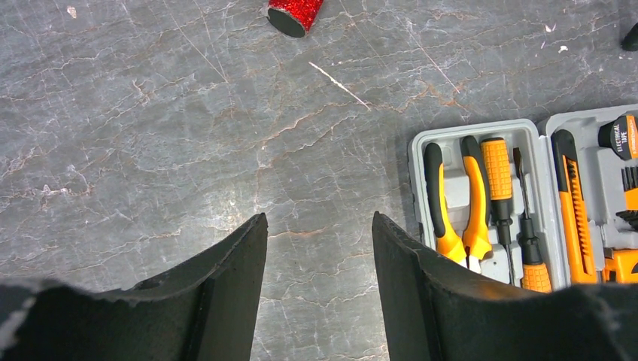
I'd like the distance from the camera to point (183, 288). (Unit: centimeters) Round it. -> approximately 7cm
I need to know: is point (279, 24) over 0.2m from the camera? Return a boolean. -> true
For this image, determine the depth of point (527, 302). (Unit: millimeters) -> approximately 42mm
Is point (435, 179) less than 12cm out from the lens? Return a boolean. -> false
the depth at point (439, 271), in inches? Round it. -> approximately 3in
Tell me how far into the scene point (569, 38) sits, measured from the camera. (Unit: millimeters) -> approximately 324mm
